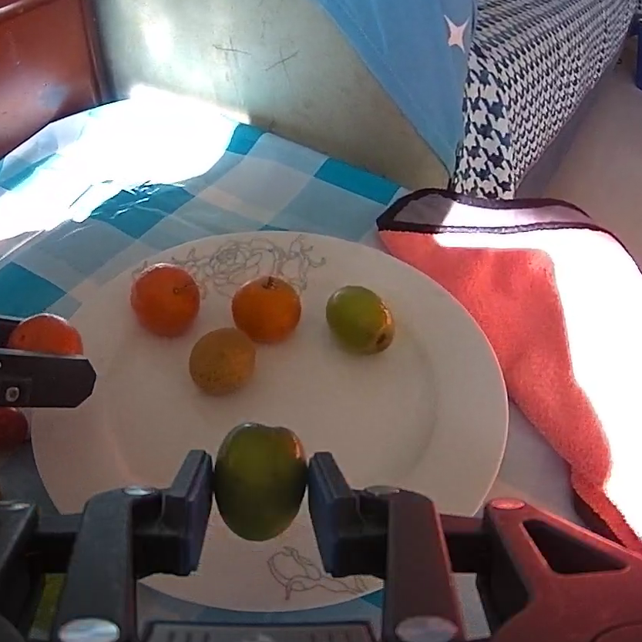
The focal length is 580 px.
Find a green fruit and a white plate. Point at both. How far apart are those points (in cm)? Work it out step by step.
Green fruit: pixel (262, 464), depth ≈ 13.8 cm
White plate: pixel (416, 415), depth ≈ 23.2 cm
Difference across the image ≈ 6.6 cm
Depth difference = 23.2 - 13.8 = 9.4 cm
Distance = sqrt(difference across the image^2 + depth difference^2) = sqrt(6.6^2 + 9.4^2) = 11.5 cm
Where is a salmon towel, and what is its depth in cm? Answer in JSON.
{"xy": [587, 342], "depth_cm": 23.8}
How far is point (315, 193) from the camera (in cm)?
36.7
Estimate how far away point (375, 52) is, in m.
0.32
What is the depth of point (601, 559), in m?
0.07
